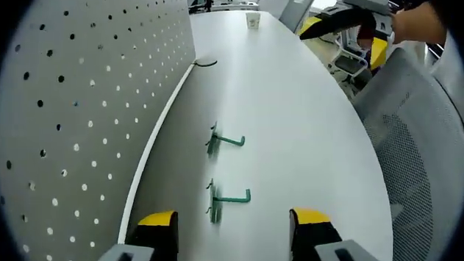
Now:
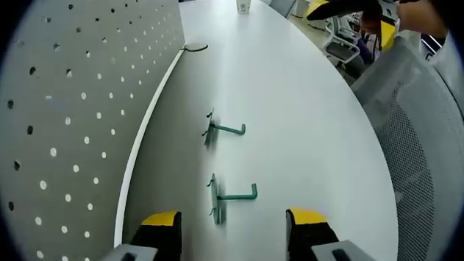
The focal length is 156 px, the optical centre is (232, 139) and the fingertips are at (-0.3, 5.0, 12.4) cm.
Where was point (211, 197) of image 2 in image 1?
[209, 199]
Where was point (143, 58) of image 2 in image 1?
[156, 73]
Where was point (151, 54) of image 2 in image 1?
[163, 69]
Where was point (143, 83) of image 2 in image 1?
[155, 95]
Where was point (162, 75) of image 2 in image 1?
[172, 88]
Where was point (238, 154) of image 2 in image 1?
[237, 162]
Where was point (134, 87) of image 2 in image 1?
[147, 98]
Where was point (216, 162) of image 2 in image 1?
[217, 169]
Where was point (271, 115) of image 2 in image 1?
[271, 128]
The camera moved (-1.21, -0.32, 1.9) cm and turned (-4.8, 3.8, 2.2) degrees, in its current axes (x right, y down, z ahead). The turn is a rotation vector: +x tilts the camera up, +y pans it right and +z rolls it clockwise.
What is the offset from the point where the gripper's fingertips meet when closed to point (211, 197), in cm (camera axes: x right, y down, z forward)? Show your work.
Match in image 1: (209, 199)
Lens distortion: too large to triangulate
Estimated depth ≈ 13.9 cm
Right of the camera ≈ -2.0 cm
Down from the camera ≈ 5.5 cm
Offset = (right, down, depth) - fingertips = (-2.0, 5.5, 13.9) - (-0.3, 5.0, 12.4) = (-1.7, 0.5, 1.5) cm
Between the fingers? maybe
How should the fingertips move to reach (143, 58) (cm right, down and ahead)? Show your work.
Match in image 1: (156, 73)
Lens distortion: too large to triangulate
Estimated depth ≈ 16.0 cm
Right of the camera ≈ -11.8 cm
Down from the camera ≈ -10.7 cm
Offset = (right, down, depth) - fingertips = (-11.8, -10.7, 16.0) - (-0.3, 5.0, 12.4) = (-11.5, -15.7, 3.6) cm
Between the fingers? no
